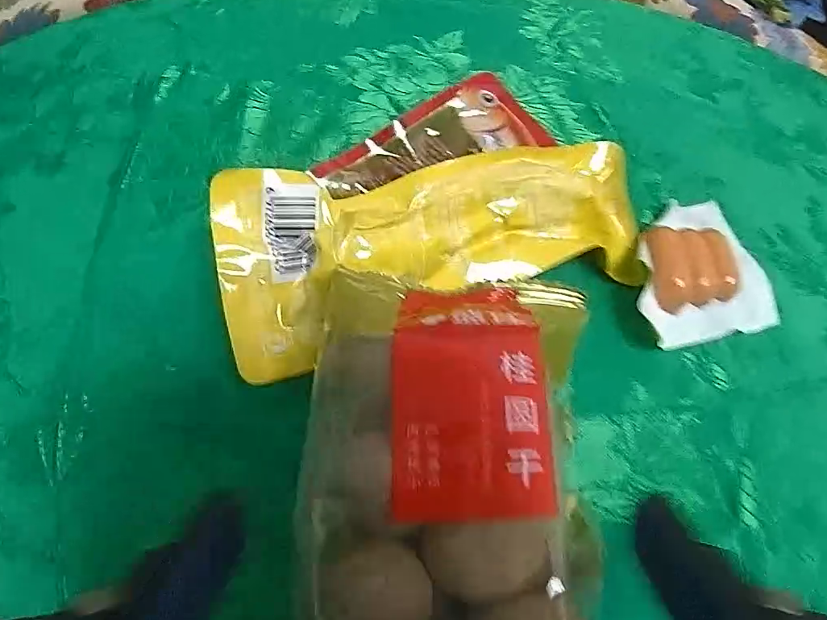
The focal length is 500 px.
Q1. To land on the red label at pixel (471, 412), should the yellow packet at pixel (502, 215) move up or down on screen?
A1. down

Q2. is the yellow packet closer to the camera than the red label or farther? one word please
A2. farther

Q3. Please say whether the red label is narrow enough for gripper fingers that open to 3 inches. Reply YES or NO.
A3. YES

